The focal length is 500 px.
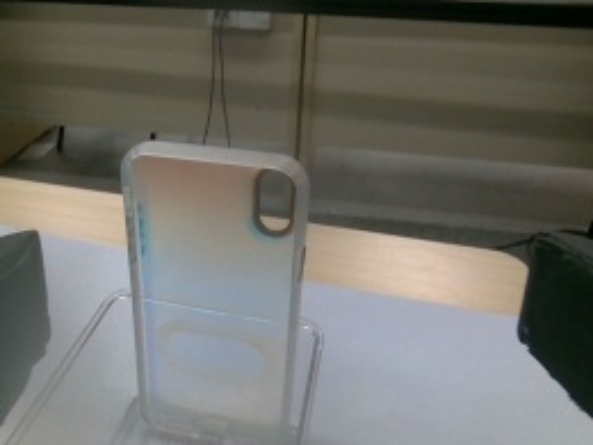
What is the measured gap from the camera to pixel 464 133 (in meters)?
1.454

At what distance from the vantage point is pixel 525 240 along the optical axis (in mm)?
1655

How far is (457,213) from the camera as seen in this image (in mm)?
1753

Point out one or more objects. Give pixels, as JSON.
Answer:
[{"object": "long clear slotted tray", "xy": [99, 423]}, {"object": "clear phone case", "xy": [217, 286]}]

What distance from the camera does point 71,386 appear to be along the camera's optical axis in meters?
0.263

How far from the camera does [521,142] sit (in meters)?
1.453

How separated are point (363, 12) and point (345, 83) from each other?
1.583ft

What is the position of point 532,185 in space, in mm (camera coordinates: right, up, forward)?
(854, 135, 1918)

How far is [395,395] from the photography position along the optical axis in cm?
27.6

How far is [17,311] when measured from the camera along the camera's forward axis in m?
0.076

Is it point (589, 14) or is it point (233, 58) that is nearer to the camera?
point (589, 14)

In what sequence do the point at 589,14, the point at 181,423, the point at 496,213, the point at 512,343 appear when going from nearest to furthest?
the point at 181,423 → the point at 512,343 → the point at 589,14 → the point at 496,213

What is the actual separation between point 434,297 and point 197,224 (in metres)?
0.238

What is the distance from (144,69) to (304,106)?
48.3 cm

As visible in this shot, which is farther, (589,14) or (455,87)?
(455,87)

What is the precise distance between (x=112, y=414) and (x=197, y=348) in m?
0.068

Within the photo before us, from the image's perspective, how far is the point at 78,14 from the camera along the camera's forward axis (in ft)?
4.406

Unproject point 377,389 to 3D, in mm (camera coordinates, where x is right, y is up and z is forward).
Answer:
(43, -91, 279)
